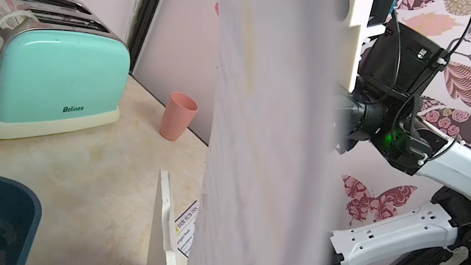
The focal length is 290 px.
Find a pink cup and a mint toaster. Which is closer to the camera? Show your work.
Pink cup: at (180, 109), depth ≈ 70.7 cm
Mint toaster: at (44, 84), depth ≈ 48.1 cm
Compare the depths: 48.1 < 70.7
Closer: mint toaster
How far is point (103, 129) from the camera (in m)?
0.66
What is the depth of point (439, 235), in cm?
47.0
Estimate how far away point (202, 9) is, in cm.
82.1
